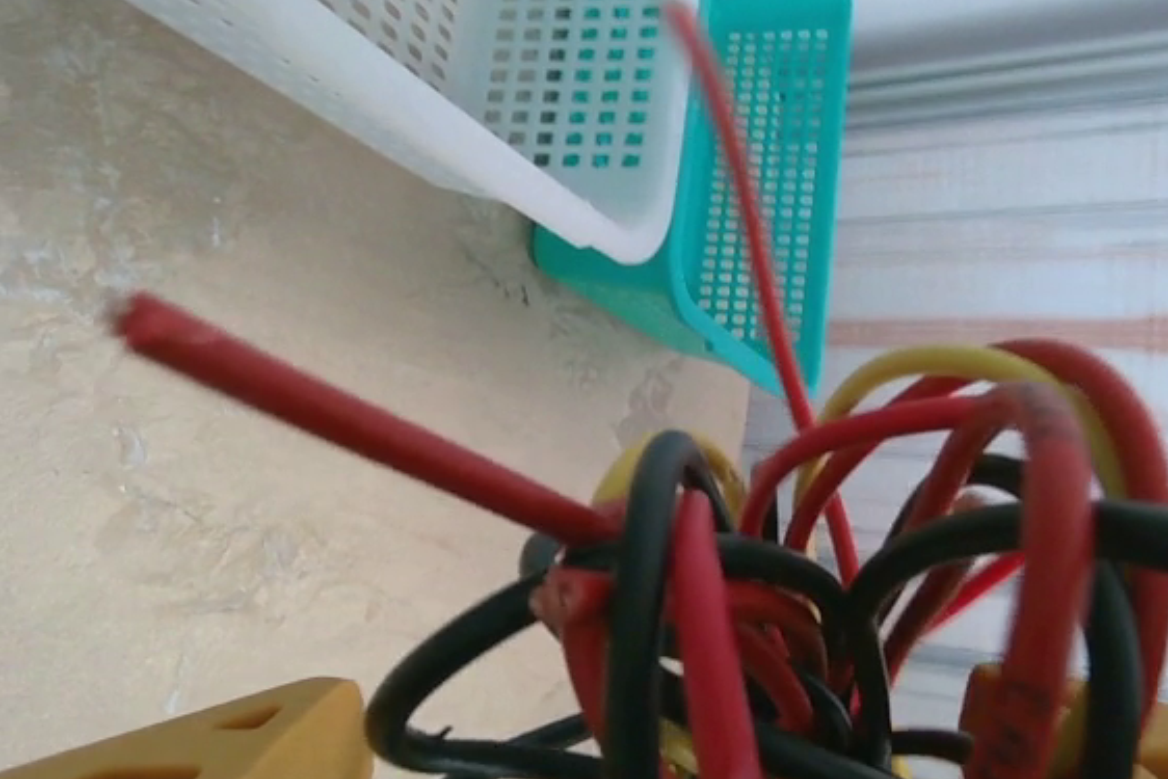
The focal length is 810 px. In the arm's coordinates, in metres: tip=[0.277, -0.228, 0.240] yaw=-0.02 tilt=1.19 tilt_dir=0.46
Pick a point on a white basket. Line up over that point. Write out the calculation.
White basket: pixel (514, 65)
Spot straight below the gripper: (657, 705)
Gap right in the image ≈ 0.233 m, after correcting for the viewing angle (in raw pixels, the point is left of the landing spot)
Gap up in the image ≈ 0.192 m
Image right, in the arm's axes = (cos(yaw), sin(yaw)) = (cos(-0.02), sin(-0.02)) = (1.000, -0.020)
Image up, in the arm's axes = (-sin(yaw), cos(yaw)) = (0.020, 1.000)
Move = gap right × image right + gap up × image up = 0.233 × (1.000, -0.020) + 0.192 × (0.020, 1.000) = (0.237, 0.187) m
Goal = tip + move = (0.277, -0.228) + (0.237, 0.187) = (0.514, -0.041) m
Length of the move = √(0.237² + 0.187²) = 0.302 m
Lined up before moving (within 0.02 m)? 0.302 ≥ 0.02, so no
